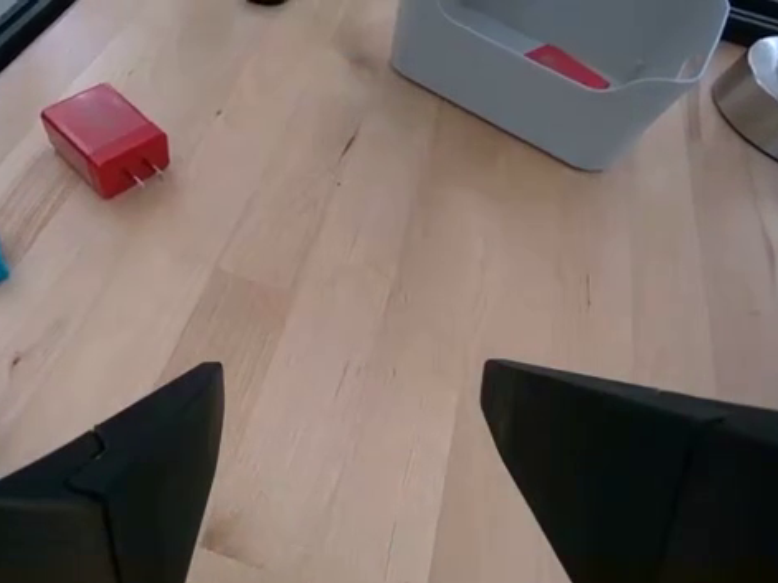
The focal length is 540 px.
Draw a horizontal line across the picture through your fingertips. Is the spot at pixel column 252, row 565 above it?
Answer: no
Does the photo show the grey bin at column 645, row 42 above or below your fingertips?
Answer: above
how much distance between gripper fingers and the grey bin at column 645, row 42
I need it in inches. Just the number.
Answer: 17.3
